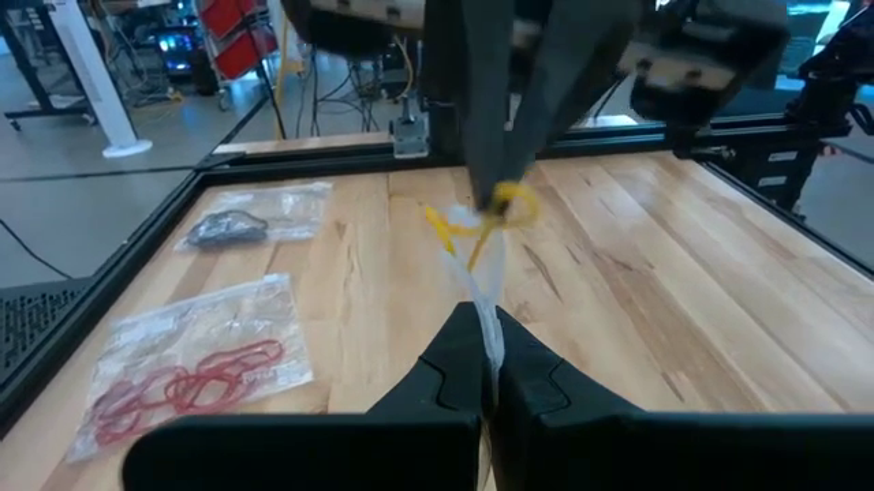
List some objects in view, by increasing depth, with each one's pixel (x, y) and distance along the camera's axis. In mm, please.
1. clear plastic bag: [220, 351], 371 mm
2. clear plastic bag: [231, 218], 563 mm
3. red plastic bin: [245, 51], 3505 mm

